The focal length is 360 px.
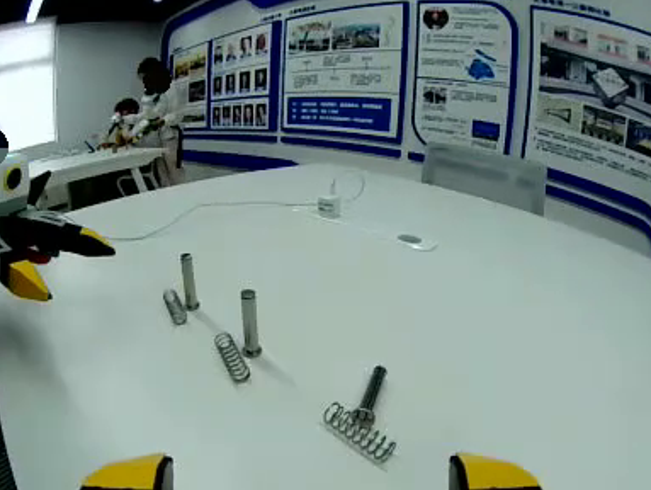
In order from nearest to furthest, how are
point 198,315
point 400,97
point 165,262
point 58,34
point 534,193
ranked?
1. point 198,315
2. point 165,262
3. point 534,193
4. point 400,97
5. point 58,34

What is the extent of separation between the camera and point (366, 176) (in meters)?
1.187

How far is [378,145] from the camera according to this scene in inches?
99.19

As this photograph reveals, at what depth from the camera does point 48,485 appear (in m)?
0.133

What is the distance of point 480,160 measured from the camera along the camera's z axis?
3.648 ft

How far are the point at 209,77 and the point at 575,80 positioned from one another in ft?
11.400

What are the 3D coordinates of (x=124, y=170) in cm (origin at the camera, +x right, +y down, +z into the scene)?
(-138.8, -55.7, 219.9)

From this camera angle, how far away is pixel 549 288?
455 mm

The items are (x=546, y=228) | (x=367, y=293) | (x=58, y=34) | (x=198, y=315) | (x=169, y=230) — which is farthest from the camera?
(x=58, y=34)

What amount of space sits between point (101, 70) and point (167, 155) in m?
2.520

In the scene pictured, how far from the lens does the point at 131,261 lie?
457mm

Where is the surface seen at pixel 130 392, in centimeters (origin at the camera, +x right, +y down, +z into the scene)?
(-15.0, 10.9, 22.7)

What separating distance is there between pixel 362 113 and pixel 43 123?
12.390 ft

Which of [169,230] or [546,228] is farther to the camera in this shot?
[546,228]

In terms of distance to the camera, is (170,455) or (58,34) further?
(58,34)

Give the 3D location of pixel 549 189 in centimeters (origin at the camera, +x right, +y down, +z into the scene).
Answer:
(133.2, -36.8, 182.5)

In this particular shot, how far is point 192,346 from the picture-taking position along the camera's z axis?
29.1cm

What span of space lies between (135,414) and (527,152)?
223.1 centimetres

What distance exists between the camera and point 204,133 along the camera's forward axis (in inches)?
151.76

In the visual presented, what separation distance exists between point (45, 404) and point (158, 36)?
5.433m

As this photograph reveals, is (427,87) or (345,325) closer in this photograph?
(345,325)

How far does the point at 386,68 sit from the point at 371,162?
711 millimetres

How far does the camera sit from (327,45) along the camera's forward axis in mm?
2522
